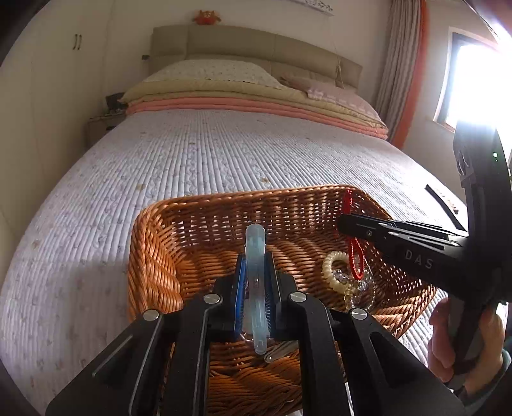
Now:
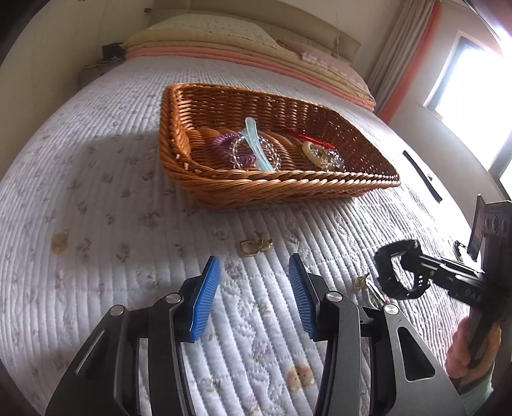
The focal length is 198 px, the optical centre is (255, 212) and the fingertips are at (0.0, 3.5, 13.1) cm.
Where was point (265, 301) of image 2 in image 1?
out of view
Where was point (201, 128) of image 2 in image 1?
[195, 255]
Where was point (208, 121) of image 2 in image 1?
[203, 243]
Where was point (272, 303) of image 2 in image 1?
out of view
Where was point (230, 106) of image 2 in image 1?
[228, 220]
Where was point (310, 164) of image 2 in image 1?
[332, 292]
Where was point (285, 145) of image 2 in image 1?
[300, 265]
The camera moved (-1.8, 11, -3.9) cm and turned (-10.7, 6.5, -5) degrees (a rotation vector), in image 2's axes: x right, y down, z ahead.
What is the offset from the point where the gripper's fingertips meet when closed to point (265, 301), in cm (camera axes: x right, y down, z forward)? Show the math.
Same point in image 1: out of view, so can't triangulate
Depth by eye ≈ 13.1 cm
Right of the camera ≈ 0.7 cm
Down from the camera ≈ 6.4 cm
From the fingertips = (right, down, depth) − fingertips = (0.7, 6.4, 13.1) − (0.0, 3.5, 13.1) = (0.7, 2.9, 0.0) cm
Is that point where the fingertips would close? no
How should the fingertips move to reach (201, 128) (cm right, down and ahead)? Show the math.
Same point in image 1: (195, 255)
Lens distortion: too large to triangulate
Depth by eye ≈ 23.1 cm
Right of the camera ≈ -7.0 cm
Down from the camera ≈ -10.8 cm
From the fingertips = (right, down, depth) − fingertips = (-7.0, -10.8, 23.1) − (0.0, 3.5, 13.1) = (-7.0, -14.3, 10.0) cm
Is that point where the fingertips would close? no
